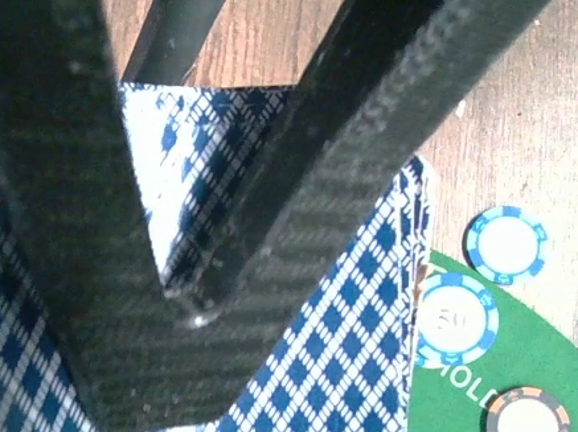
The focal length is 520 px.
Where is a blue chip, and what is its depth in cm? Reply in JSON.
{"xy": [508, 243], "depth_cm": 26.1}
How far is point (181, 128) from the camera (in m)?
0.061
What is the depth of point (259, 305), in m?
0.052
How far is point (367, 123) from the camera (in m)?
0.045
